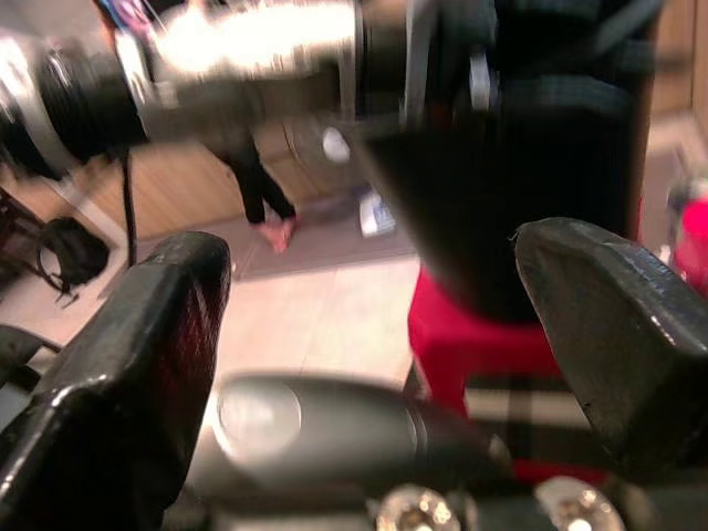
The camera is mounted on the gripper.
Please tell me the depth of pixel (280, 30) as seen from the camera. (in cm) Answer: 21.7 cm.
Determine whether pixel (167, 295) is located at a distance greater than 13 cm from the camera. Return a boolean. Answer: False
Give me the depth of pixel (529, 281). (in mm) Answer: 98 mm.
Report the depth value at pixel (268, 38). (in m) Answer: 0.217 m.
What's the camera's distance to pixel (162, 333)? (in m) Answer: 0.061 m.
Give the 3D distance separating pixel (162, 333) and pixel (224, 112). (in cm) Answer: 19.4 cm.
